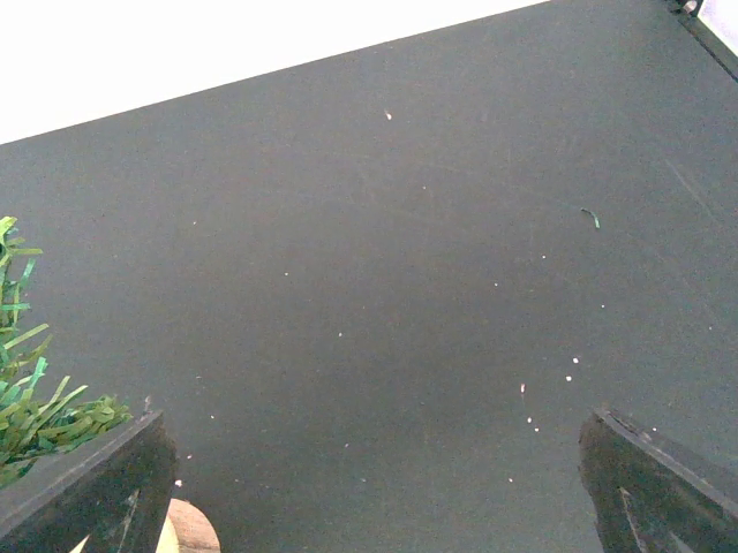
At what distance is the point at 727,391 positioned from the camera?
0.271m

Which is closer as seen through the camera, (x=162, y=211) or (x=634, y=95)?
(x=634, y=95)

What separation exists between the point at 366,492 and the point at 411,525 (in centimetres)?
3.4

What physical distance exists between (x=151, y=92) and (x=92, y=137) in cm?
9.5

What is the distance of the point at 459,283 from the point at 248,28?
0.396 m

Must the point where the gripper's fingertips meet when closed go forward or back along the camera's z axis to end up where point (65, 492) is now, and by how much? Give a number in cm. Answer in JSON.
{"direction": "back", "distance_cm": 3.3}

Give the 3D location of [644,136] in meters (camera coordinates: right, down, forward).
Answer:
(0.242, -0.122, 0.386)

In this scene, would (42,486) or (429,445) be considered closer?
(42,486)

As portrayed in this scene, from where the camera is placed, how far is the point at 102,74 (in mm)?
548

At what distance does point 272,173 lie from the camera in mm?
461

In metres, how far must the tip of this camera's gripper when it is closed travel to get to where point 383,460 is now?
0.214

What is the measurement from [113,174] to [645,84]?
22.35 inches

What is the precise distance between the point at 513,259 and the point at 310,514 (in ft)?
0.759

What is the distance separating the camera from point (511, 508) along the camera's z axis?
263mm

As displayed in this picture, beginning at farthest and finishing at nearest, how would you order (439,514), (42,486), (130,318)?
(130,318) → (439,514) → (42,486)

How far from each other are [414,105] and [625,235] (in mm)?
246

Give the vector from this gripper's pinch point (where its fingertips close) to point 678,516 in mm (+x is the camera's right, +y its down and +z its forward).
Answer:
(43, 1, -31)

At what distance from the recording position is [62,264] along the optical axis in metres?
0.458

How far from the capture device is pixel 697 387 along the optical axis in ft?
0.902

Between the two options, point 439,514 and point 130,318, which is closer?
point 439,514

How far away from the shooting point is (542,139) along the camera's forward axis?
0.408 metres

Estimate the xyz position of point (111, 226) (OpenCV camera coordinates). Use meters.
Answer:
(-0.267, -0.054, 0.473)

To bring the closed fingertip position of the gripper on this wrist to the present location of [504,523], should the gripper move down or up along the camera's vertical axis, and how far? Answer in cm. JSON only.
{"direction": "down", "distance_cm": 10.9}

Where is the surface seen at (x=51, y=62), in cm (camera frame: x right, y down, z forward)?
(-37.2, -25.6, 53.1)

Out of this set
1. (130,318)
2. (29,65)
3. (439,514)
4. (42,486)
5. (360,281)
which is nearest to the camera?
(42,486)

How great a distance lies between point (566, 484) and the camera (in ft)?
0.863

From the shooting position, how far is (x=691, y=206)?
13.41 inches
